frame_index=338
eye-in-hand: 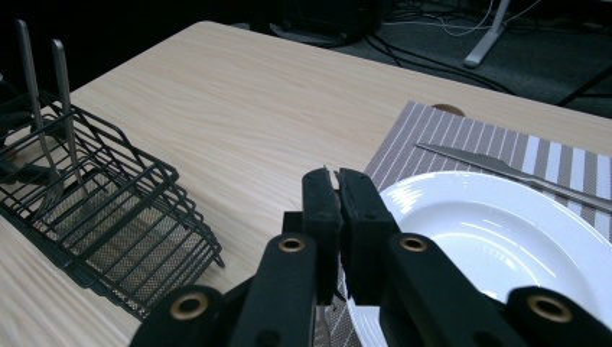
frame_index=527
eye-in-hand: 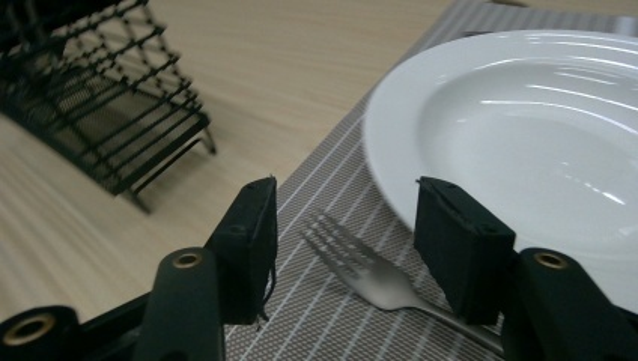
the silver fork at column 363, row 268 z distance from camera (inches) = 6.6
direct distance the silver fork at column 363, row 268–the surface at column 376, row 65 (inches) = 8.4
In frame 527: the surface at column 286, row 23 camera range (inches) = 16.3
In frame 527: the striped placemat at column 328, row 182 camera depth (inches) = 8.6
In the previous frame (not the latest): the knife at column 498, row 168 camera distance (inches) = 13.4
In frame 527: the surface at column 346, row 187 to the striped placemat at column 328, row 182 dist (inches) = 0.5
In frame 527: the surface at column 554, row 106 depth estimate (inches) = 8.7
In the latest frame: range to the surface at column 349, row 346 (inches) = 5.9
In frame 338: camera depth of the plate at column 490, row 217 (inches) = 11.2
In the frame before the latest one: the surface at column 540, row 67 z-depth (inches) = 59.3
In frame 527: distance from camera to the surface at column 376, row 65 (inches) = 12.2
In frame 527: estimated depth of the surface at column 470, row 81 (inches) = 9.1
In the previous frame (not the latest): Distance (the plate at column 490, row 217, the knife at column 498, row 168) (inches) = 3.3
